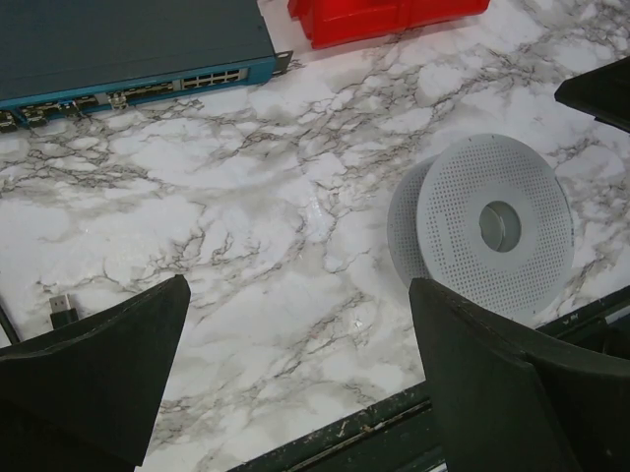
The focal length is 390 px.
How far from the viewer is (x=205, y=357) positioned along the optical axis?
36.9 centimetres

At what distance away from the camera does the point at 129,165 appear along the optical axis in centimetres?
36.7

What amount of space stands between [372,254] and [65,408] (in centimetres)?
36.8

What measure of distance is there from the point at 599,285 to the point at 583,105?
342 millimetres

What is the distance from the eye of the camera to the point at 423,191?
37.8 cm

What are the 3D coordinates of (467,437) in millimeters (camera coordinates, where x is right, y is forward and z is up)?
(40, 102, -53)

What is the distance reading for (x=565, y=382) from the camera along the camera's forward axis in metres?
0.062

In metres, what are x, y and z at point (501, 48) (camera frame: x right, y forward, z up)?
(0.247, 0.513, 0.259)

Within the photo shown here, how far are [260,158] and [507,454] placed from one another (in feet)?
1.192

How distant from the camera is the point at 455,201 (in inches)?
15.24

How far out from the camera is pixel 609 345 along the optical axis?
0.496m

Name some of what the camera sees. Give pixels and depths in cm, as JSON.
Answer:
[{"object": "USB plug", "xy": [61, 307], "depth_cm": 32.9}]

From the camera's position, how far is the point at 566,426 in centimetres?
6.2

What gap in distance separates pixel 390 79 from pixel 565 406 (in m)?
0.456

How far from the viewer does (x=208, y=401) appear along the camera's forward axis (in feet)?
1.198

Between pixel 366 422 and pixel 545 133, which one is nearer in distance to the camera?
pixel 366 422

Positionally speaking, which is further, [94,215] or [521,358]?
[94,215]

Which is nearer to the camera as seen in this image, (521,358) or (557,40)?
(521,358)
